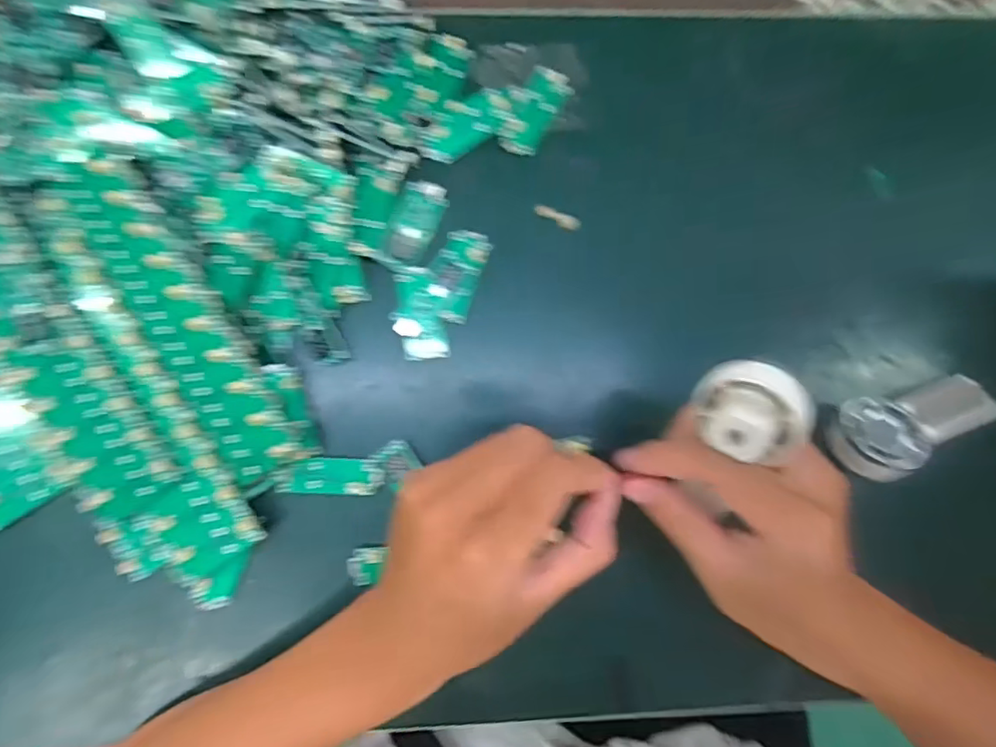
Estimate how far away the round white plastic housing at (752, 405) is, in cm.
22.1
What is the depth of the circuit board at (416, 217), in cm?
31.4
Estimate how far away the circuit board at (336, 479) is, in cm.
30.6
